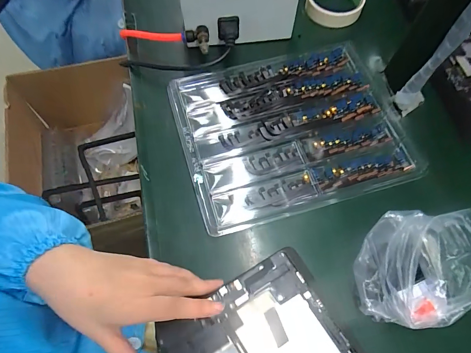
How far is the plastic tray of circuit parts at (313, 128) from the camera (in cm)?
38.0
